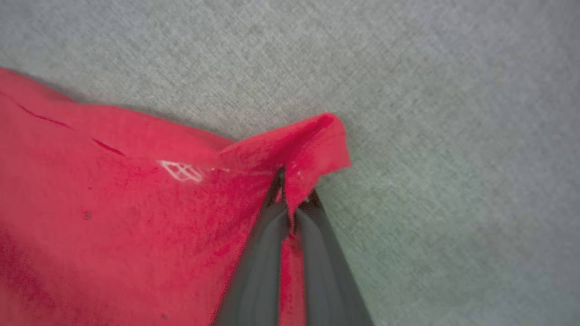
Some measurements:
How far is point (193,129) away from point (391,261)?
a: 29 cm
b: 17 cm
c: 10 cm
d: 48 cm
c: 10 cm
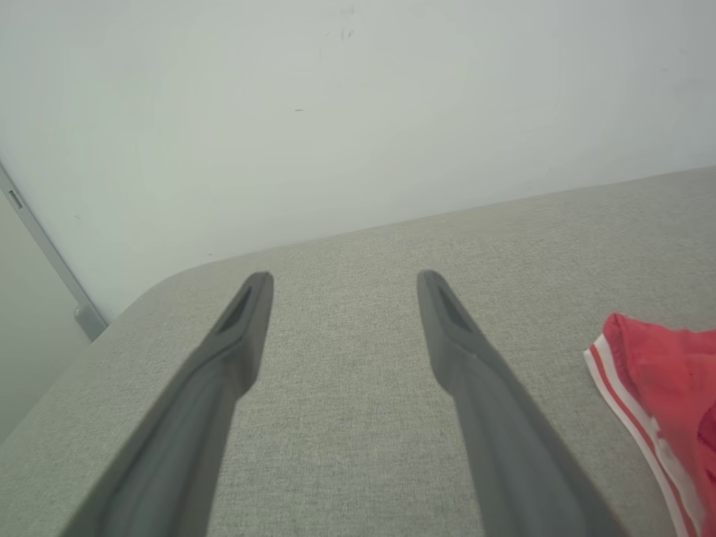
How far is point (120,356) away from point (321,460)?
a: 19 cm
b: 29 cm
b: 29 cm
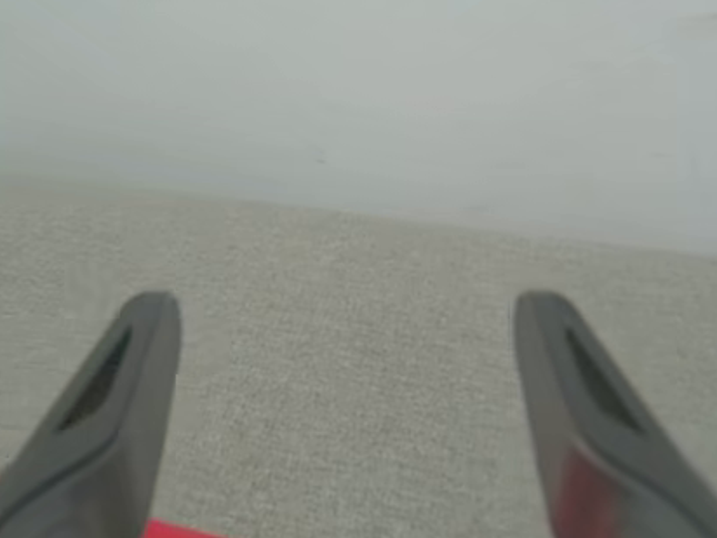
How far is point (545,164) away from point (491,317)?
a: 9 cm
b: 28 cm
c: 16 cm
b: 28 cm
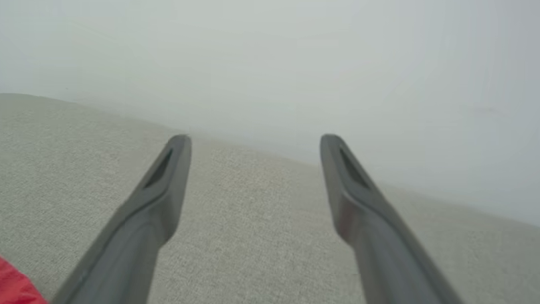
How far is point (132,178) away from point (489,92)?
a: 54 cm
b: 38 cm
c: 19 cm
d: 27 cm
a: 54 cm
